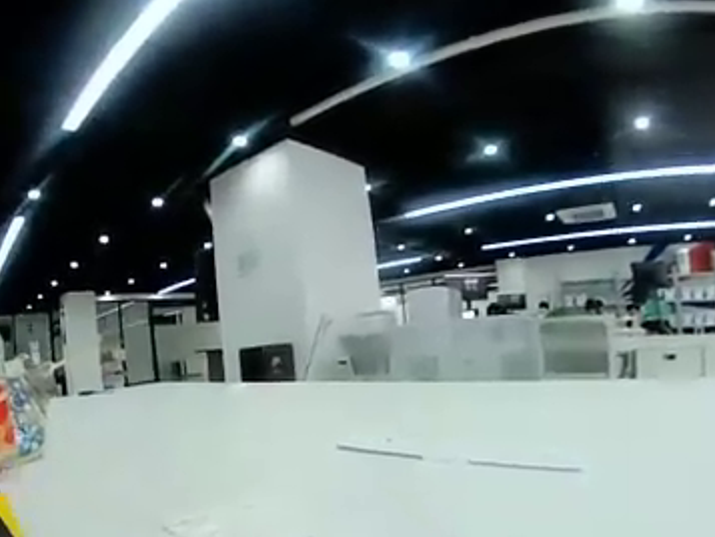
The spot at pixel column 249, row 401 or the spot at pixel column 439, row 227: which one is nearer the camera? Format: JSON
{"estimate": "spot at pixel column 249, row 401"}
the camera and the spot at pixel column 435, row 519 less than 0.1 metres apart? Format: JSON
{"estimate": false}
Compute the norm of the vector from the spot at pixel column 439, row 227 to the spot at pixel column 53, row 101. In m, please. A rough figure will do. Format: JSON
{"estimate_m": 4.61}
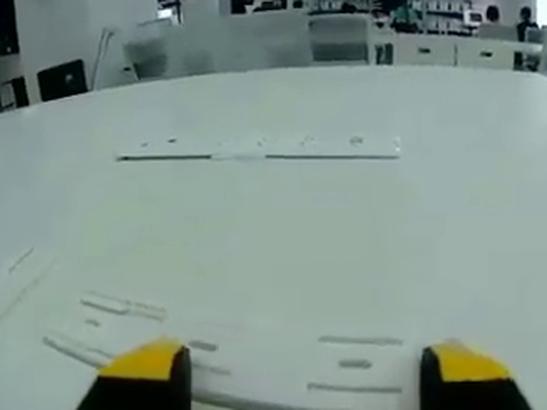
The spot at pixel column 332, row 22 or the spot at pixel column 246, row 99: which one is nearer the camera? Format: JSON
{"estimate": "spot at pixel column 246, row 99"}
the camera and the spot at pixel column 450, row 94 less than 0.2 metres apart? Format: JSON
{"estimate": false}
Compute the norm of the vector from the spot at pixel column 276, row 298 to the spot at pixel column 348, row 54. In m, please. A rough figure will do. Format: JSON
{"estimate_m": 1.89}
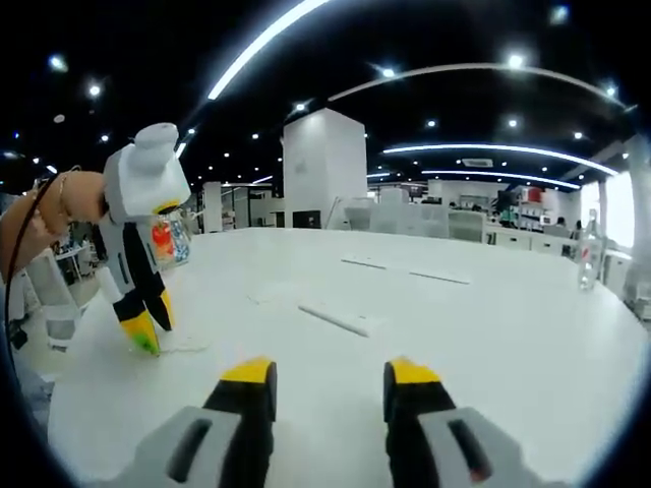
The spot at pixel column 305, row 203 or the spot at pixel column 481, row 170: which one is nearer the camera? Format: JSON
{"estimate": "spot at pixel column 305, row 203"}
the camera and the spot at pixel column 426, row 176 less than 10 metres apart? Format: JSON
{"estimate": true}
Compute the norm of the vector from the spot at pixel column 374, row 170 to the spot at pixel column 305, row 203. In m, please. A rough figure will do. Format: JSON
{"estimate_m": 2.81}
